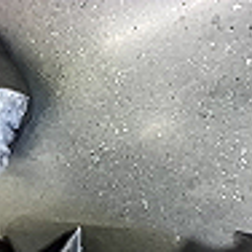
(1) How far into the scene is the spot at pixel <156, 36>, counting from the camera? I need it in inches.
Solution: That's 13.4 inches.
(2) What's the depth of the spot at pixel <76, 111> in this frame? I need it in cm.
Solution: I'd say 44.5 centimetres.
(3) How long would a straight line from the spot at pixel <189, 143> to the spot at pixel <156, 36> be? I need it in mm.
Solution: 158 millimetres or so.
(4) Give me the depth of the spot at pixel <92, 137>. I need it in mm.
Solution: Looks like 436 millimetres.
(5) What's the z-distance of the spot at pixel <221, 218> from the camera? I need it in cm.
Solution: The depth is 33.7 centimetres.
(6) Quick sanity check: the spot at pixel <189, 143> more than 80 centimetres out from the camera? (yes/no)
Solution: No
